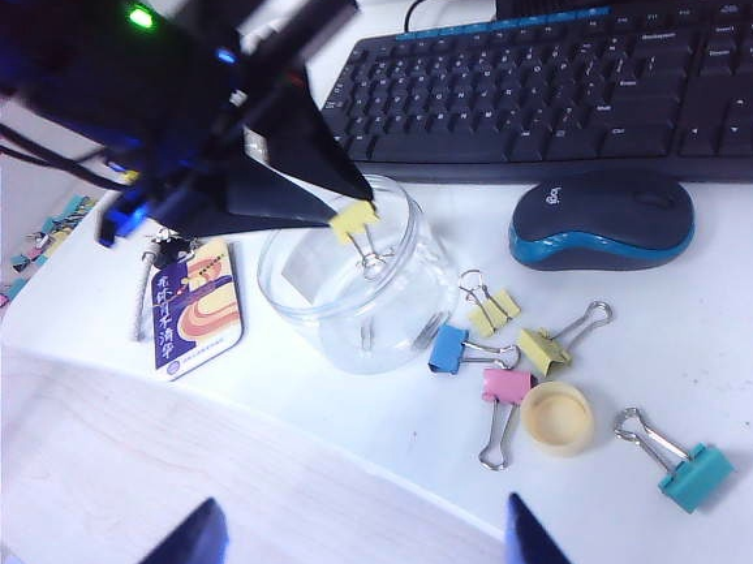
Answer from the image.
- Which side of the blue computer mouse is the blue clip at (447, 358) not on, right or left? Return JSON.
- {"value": "right"}
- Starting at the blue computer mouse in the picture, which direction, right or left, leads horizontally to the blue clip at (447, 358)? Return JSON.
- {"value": "left"}
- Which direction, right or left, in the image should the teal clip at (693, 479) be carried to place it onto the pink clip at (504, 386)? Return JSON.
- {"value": "left"}
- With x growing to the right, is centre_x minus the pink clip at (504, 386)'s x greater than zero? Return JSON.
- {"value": "no"}
